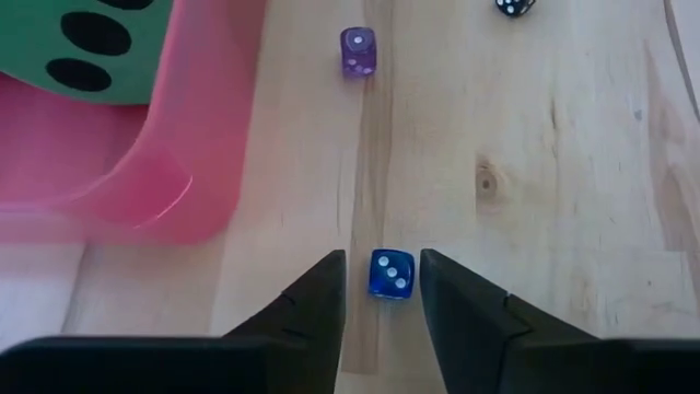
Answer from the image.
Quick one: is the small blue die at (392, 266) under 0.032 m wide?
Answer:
Yes
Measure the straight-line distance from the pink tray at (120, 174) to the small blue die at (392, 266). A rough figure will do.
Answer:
About 0.08 m
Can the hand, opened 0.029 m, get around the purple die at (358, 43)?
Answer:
Yes
